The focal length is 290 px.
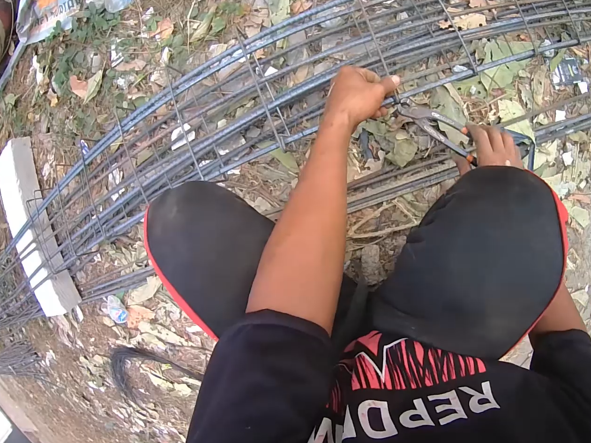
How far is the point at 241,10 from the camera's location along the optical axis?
487mm

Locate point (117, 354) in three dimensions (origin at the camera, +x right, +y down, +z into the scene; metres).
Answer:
(-0.693, 0.506, 0.864)

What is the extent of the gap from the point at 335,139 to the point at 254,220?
4.99 inches

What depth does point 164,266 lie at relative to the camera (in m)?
0.26

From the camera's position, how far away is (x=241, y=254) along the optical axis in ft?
0.91

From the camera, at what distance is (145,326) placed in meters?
0.77

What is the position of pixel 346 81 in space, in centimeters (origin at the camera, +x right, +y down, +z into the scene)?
(6.4, -18.4, 34.3)

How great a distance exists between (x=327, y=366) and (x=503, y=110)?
560mm

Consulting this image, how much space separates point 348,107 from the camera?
326 mm

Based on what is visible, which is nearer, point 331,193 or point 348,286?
point 331,193

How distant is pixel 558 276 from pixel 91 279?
1.07 metres

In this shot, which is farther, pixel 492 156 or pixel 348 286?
pixel 348 286

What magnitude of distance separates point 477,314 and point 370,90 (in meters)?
0.29

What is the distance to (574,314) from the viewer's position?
0.762 ft

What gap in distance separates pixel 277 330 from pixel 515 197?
0.684 ft

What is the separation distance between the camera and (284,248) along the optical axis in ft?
0.85

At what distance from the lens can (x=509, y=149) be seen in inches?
12.15

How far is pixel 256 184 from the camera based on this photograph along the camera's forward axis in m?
0.59

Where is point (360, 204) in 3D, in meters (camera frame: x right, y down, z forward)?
(0.126, -0.032, 0.555)

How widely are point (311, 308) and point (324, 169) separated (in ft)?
0.47
